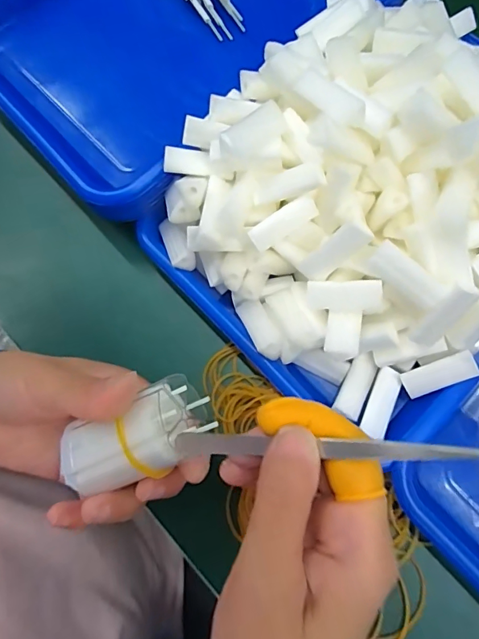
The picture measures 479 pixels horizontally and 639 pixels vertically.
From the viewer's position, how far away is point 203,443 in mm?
202

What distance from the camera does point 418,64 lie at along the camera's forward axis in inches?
9.45

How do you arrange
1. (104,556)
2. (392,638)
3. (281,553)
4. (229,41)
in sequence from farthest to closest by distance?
(229,41), (104,556), (392,638), (281,553)

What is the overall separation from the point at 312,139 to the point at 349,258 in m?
0.075

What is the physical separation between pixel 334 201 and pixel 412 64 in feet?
0.315

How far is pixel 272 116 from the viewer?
258 millimetres

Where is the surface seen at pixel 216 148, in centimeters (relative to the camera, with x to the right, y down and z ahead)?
(-1.3, -11.5, 27.7)

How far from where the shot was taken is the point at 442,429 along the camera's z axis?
0.289 metres

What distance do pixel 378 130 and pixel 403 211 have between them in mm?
54

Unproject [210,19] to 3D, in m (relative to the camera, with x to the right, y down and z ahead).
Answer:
(-0.022, -0.258, 0.346)

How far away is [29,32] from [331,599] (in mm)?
473

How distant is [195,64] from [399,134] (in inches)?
9.08

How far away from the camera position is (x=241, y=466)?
0.661ft

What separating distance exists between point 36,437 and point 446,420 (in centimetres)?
24.6

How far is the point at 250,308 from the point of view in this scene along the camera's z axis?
0.996 feet

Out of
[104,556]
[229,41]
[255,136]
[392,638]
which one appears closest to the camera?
[255,136]

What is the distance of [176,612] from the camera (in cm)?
40.6

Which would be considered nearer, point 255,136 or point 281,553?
point 281,553

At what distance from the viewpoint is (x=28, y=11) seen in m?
0.379

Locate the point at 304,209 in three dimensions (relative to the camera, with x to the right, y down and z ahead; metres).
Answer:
(0.043, -0.071, 0.265)

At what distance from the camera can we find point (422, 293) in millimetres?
246

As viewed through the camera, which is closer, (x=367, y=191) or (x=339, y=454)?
(x=339, y=454)
